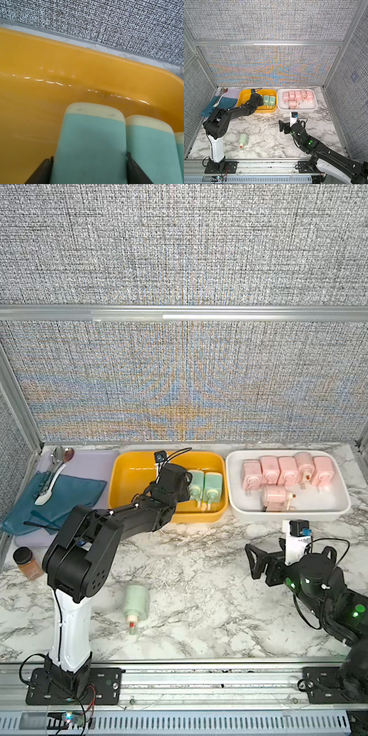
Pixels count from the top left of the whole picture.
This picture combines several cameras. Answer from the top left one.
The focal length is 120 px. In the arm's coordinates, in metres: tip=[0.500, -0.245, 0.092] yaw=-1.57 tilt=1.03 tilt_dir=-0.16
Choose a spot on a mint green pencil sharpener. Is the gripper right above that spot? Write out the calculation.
Mint green pencil sharpener: at (89, 146)
Going straight down, the gripper lands at: (86, 164)
Offset right in the picture ≈ -0.002 m
Offset up in the picture ≈ 0.009 m
Picture right, in the arm's axes = (cos(yaw), sin(yaw)) = (cos(-1.57), sin(-1.57)) = (0.001, -1.000)
Picture up, in the arm's axes = (-sin(yaw), cos(yaw)) = (1.000, 0.001)
Move = offset right · picture right + offset up · picture up = -0.002 · (0.001, -1.000) + 0.009 · (1.000, 0.001) = (0.009, 0.002) m
Goal = tip + move = (0.500, -0.245) + (0.009, 0.002) = (0.509, -0.243) m
Length of the move = √(0.009² + 0.002²) = 0.009 m
Lined up (within 0.02 m)? 0.009 < 0.02, so yes
